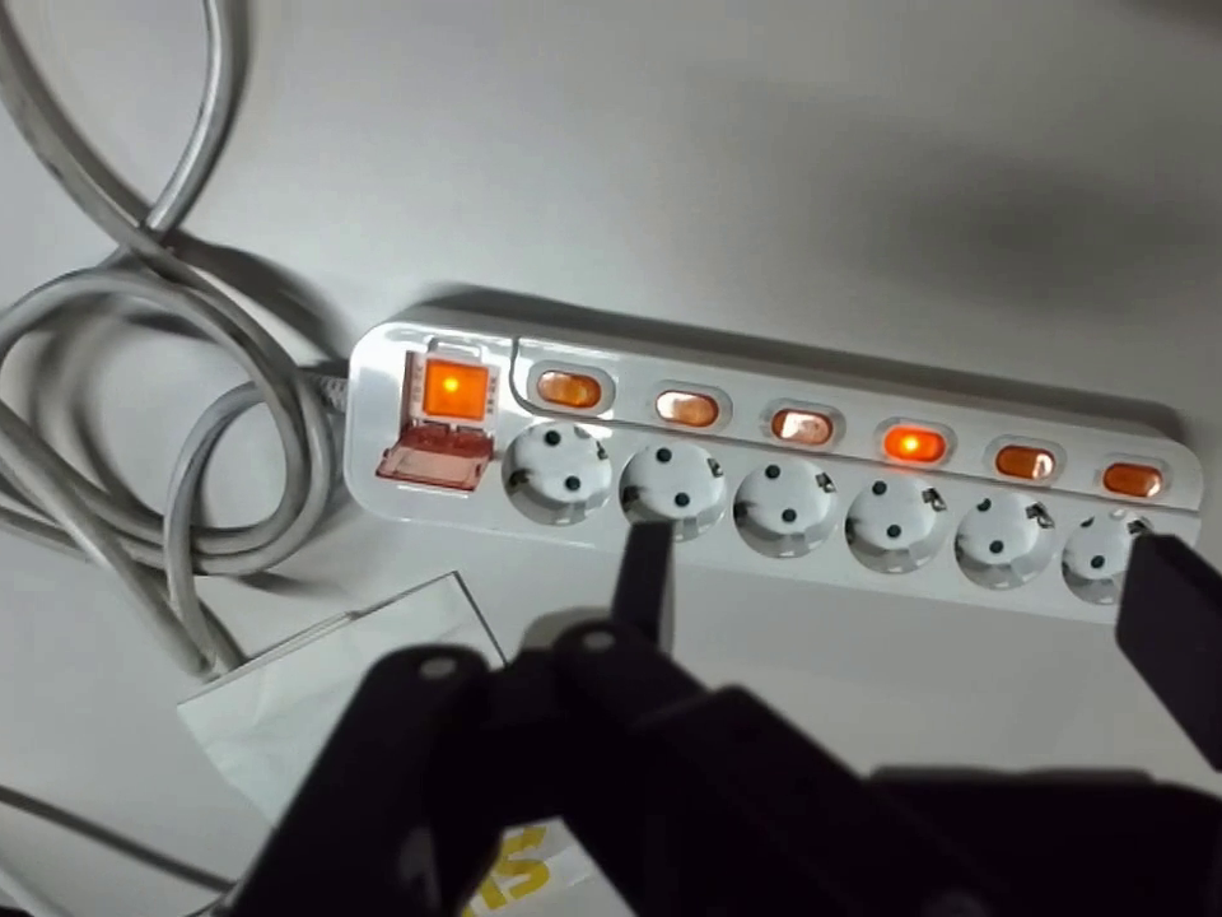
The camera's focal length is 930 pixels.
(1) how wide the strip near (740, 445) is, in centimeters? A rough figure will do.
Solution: About 9 cm.
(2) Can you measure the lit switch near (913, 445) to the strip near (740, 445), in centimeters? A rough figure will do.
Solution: About 6 cm.
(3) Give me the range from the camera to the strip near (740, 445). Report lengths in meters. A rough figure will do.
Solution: About 0.34 m.
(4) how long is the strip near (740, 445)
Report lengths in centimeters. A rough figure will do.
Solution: About 31 cm.
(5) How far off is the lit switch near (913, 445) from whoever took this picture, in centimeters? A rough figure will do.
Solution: About 34 cm.
